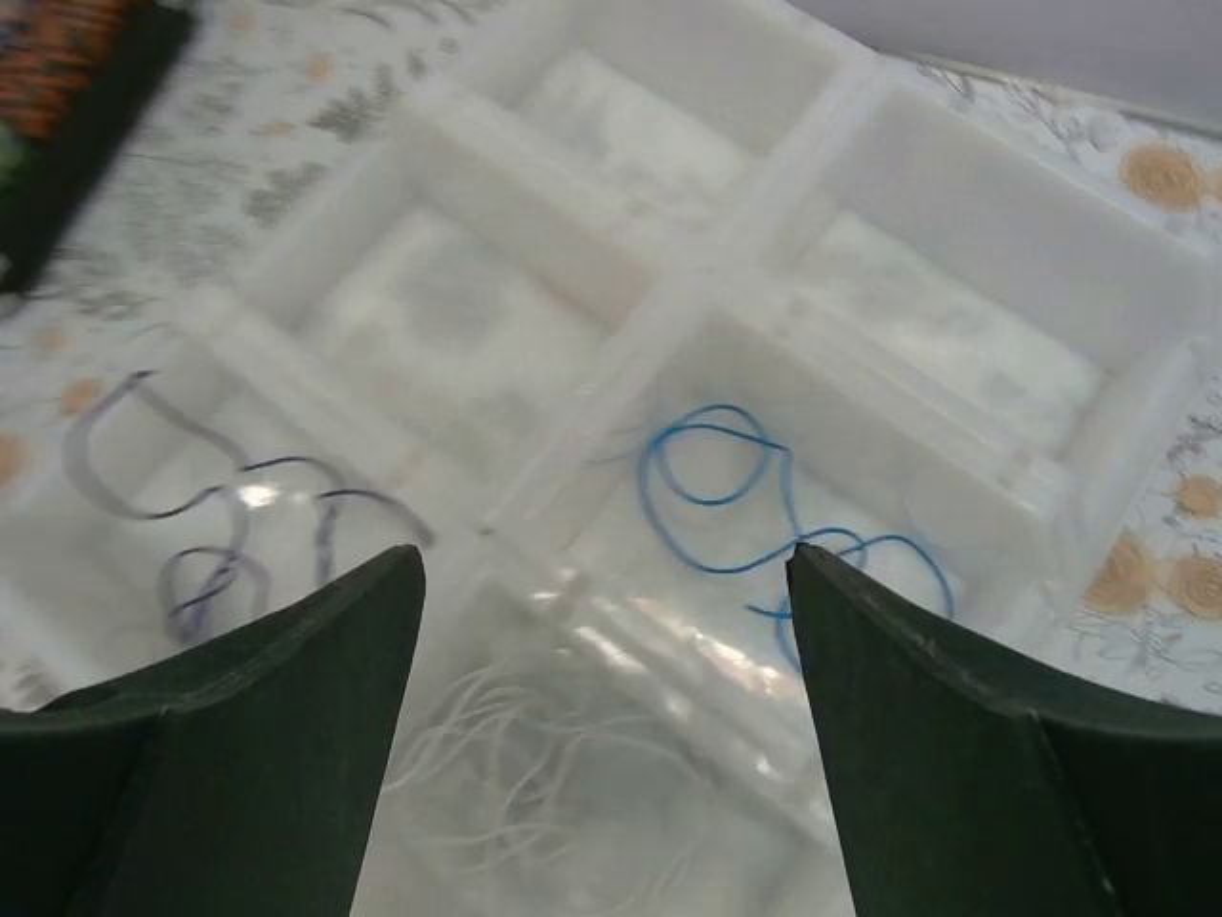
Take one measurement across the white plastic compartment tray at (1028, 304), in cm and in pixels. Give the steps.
True size ~ 17.6 cm
Opposite edges: (803, 166), (1162, 448)
Apparent size = sqrt((1162 - 803)**2 + (448 - 166)**2) = 457 px
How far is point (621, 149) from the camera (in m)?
0.38
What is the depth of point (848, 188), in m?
0.33
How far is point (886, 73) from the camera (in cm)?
29.2
